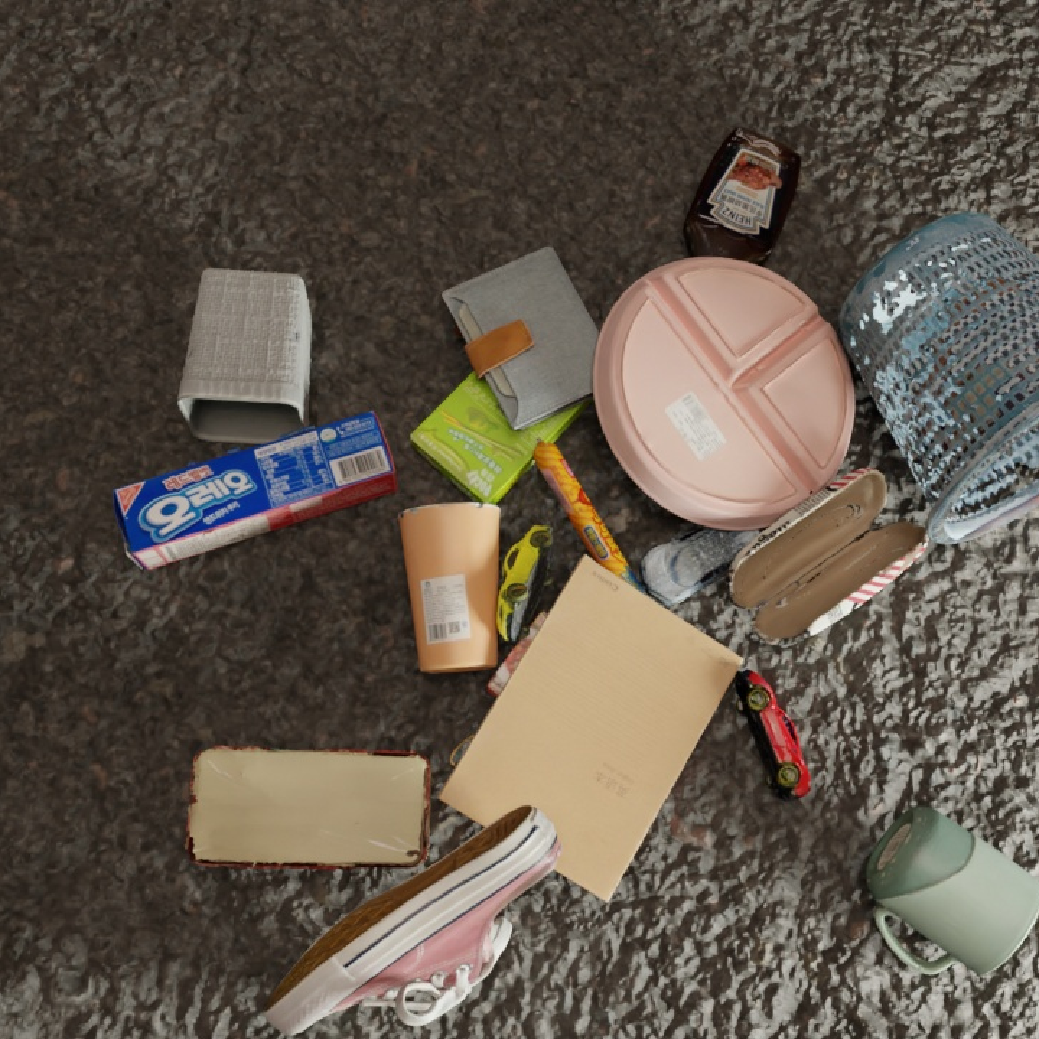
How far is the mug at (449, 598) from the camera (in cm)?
100.9
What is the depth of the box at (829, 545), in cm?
104.5
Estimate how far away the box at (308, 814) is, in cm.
95.4
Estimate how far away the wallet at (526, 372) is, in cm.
105.7
